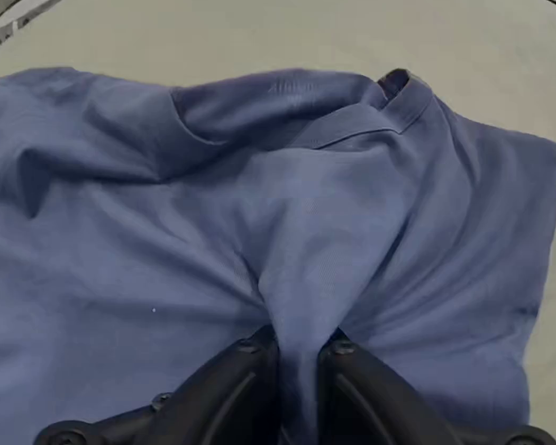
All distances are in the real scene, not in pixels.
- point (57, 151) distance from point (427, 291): 251 mm.
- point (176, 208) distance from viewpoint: 167 mm.
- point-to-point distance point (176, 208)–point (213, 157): 37 mm.
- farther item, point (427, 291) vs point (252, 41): Point (252, 41).
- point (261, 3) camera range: 274 mm.
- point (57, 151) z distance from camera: 175 mm.
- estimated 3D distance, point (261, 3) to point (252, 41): 93 mm.
